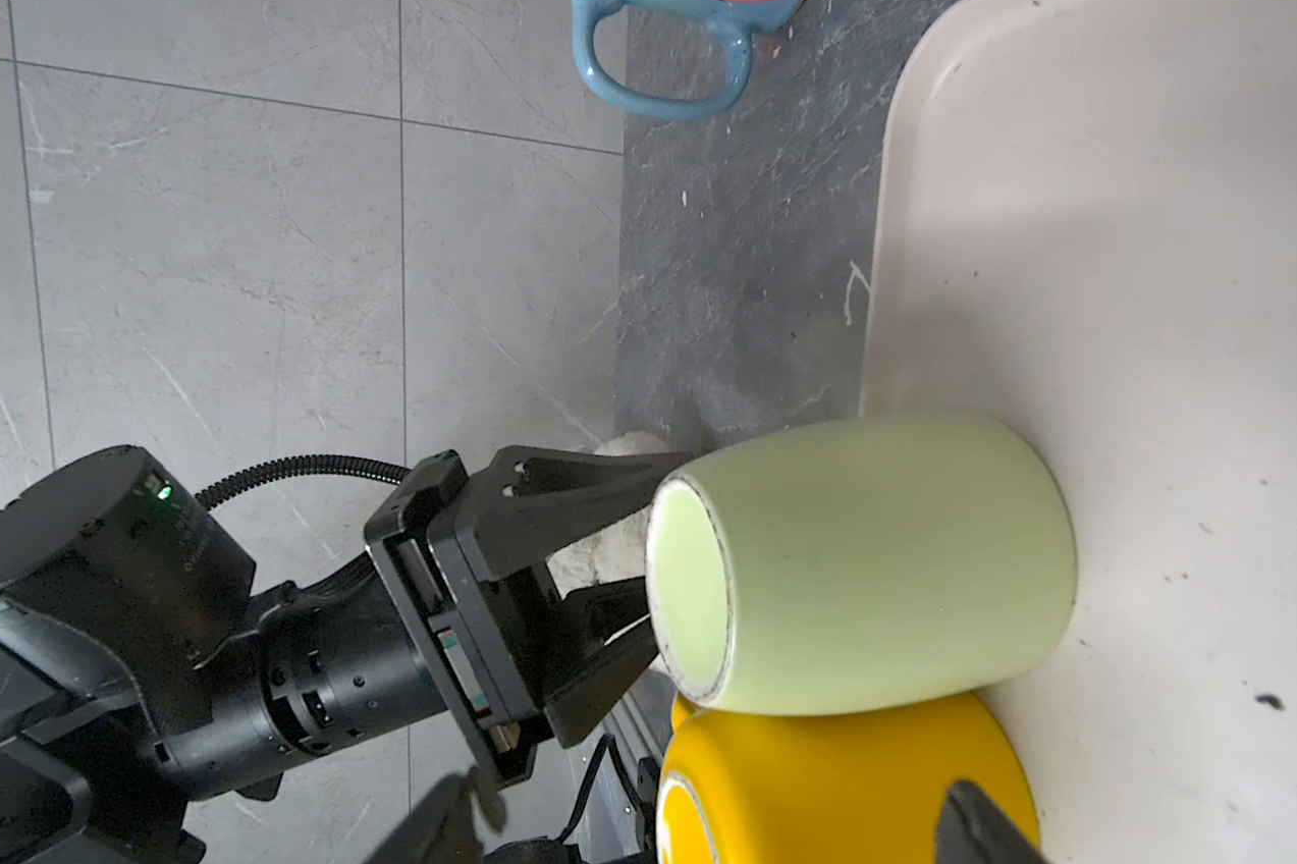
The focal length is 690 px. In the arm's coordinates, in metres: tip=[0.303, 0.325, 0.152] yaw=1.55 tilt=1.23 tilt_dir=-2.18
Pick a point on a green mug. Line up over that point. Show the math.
Green mug: pixel (873, 562)
Going straight down, the gripper lands at: (1275, 685)
Gap right in the image ≈ -0.054 m
Gap up in the image ≈ 0.022 m
Image right, in the arm's axes = (cos(yaw), sin(yaw)) = (cos(1.55), sin(1.55)) = (0.021, 1.000)
Image up, in the arm's axes = (-sin(yaw), cos(yaw)) = (-1.000, 0.021)
Move = gap right × image right + gap up × image up = -0.054 × (0.021, 1.000) + 0.022 × (-1.000, 0.021) = (-0.023, -0.054) m
Target = tip + move = (0.303, 0.325) + (-0.023, -0.054) = (0.280, 0.271) m
Distance to move = √((-0.023)² + (-0.054)²) = 0.059 m
Lined up already (within 0.02 m)? 0.059 ≥ 0.02, so no
